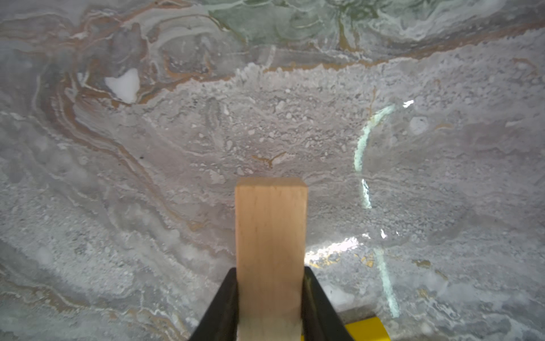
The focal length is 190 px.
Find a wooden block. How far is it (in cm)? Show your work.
Location: (269, 199)
Edge pixels: (236, 259), (303, 259)
Span in the image = 303 - 236 = 67 px
True span ~ 2.8 cm
Depth = focal length * true span / span in the image = 190 * 2.8 / 67 = 7.9 cm
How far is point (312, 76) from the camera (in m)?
0.111
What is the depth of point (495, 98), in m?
0.109
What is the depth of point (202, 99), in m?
0.115
